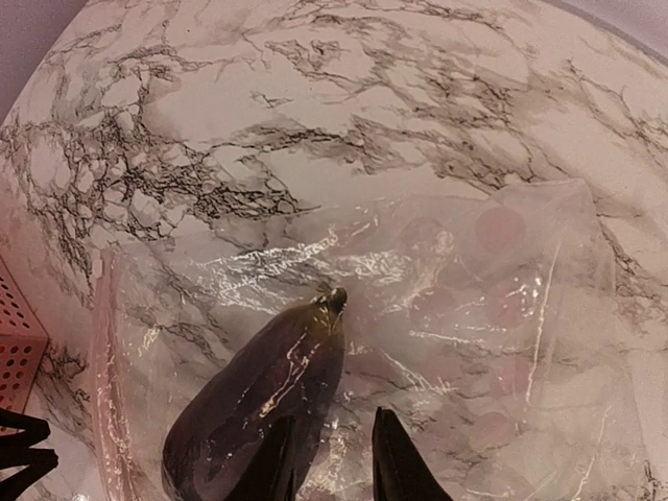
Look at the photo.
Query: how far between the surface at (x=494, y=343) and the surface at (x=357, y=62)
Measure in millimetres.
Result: The distance is about 222 millimetres.
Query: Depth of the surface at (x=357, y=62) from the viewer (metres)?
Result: I'd say 0.252 metres.
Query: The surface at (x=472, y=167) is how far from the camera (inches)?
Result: Somewhere near 8.6 inches.
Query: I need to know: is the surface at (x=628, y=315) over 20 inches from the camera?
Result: no
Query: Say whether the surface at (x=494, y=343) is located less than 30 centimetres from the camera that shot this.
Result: yes
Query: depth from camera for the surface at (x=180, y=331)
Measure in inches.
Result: Somewhere near 9.0 inches.
